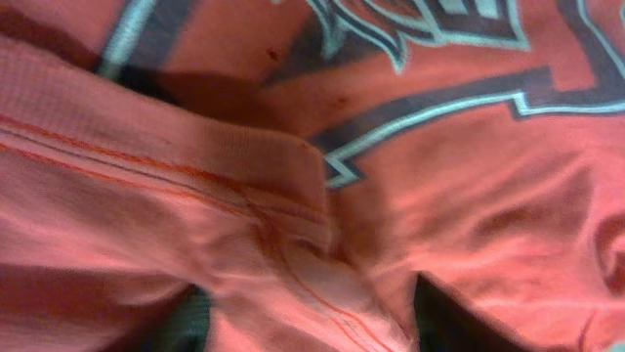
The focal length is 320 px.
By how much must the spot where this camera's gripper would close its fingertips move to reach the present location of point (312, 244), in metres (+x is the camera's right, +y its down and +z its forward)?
(0.001, -0.013, 0.001)

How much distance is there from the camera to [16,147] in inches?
2.68

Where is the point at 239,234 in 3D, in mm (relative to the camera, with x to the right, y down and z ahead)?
(-20, 16, 88)

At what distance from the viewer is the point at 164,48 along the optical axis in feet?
0.225

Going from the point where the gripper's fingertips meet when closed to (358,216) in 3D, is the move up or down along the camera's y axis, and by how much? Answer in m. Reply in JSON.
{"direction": "up", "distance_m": 0.021}

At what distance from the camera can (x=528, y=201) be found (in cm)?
11.2

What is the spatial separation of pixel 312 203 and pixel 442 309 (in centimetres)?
4.3

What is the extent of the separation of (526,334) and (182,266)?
0.159 metres

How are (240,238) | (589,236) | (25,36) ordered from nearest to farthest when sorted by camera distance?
1. (25,36)
2. (240,238)
3. (589,236)

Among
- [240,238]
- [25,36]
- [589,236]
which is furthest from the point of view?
[589,236]

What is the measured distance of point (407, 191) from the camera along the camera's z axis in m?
0.098

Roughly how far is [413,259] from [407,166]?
36 mm

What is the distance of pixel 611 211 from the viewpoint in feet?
0.407

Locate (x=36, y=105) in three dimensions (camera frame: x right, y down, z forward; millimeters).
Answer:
(-58, -15, 66)

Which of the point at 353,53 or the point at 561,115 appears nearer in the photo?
the point at 353,53

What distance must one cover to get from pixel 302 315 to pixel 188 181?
2.32 inches

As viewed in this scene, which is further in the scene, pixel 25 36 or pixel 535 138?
pixel 535 138

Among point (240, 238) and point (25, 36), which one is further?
point (240, 238)

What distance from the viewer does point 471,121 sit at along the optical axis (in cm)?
9.4

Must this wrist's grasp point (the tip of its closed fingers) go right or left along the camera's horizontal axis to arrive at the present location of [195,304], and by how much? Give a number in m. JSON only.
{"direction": "left", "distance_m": 0.031}

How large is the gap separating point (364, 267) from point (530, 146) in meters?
0.067

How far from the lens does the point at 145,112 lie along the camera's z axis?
0.236 feet

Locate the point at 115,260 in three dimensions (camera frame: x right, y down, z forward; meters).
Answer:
(-0.053, 0.022, 0.084)

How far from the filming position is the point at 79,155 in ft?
0.235

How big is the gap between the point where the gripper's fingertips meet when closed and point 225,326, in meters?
0.032

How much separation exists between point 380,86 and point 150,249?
74 mm

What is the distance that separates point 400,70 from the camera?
0.082 metres
